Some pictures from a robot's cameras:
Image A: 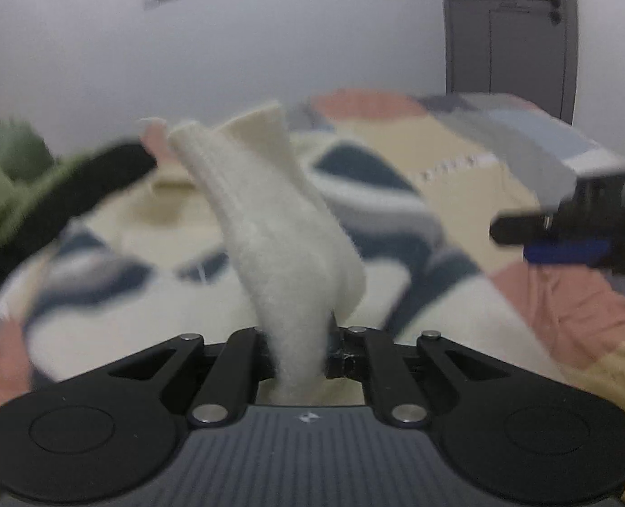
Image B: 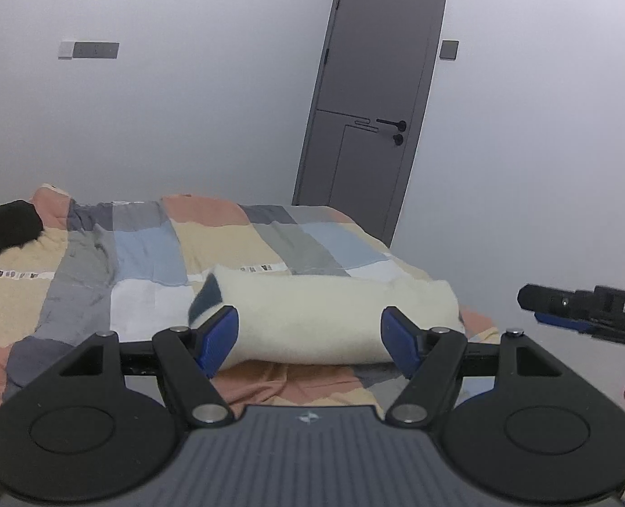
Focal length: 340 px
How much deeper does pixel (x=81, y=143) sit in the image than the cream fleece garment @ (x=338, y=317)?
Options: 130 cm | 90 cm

90 cm

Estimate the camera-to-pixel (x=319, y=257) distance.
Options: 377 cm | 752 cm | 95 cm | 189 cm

95 cm

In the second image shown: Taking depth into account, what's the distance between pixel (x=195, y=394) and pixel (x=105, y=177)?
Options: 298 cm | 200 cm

200 cm

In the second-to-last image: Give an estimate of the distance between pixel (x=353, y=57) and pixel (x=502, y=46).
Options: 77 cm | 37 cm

77 cm

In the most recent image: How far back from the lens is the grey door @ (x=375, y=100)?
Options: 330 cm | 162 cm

162 cm

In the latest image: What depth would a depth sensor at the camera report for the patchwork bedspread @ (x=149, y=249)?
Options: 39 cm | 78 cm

78 cm

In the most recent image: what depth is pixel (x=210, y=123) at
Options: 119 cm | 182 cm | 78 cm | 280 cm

182 cm

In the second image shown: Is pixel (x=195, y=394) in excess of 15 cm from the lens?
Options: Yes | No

No

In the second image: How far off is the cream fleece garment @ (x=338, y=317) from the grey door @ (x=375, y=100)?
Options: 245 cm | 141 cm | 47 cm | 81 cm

141 cm

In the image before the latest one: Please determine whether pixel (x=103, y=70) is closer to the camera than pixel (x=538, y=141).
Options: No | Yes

No

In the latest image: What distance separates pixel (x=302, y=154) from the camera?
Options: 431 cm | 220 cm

220 cm

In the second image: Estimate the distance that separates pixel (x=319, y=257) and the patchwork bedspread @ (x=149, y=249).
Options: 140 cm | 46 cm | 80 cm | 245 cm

46 cm

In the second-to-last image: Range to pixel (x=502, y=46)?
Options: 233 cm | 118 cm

118 cm

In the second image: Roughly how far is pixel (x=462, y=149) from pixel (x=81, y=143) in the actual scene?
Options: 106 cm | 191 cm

191 cm

